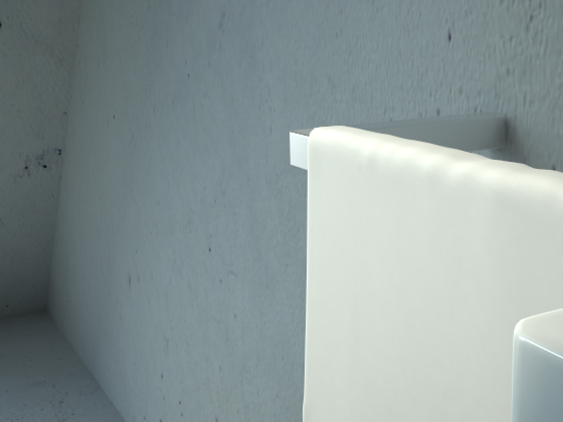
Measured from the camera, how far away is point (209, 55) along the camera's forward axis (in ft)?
4.59

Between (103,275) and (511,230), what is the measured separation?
179cm

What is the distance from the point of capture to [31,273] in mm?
2760

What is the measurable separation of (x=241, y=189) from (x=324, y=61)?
1.09ft

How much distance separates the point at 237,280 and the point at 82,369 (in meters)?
1.20

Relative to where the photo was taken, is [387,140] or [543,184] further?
[387,140]

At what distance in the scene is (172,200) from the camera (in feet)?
5.40

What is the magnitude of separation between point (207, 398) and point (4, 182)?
1106mm

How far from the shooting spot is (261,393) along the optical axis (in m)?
1.38

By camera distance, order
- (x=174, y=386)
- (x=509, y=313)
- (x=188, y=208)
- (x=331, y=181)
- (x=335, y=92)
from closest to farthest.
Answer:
(x=509, y=313) → (x=331, y=181) → (x=335, y=92) → (x=188, y=208) → (x=174, y=386)

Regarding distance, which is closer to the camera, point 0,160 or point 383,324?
point 383,324

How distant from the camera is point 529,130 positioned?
0.77m

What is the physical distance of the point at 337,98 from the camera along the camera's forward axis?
1055 millimetres

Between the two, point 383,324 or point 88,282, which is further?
point 88,282

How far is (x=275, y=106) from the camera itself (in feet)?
3.96

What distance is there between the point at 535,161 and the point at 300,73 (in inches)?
17.1

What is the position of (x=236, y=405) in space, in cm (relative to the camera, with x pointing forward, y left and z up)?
(148, 7, -32)

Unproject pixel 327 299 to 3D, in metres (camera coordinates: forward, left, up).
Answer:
(0.70, -0.04, -0.07)

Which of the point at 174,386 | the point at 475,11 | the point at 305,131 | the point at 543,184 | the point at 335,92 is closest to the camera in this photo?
the point at 543,184

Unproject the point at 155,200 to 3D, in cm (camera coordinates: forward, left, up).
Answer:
(174, 25, 2)

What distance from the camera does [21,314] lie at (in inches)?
114

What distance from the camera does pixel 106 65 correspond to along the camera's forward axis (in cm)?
195

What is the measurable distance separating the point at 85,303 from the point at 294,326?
1275 millimetres
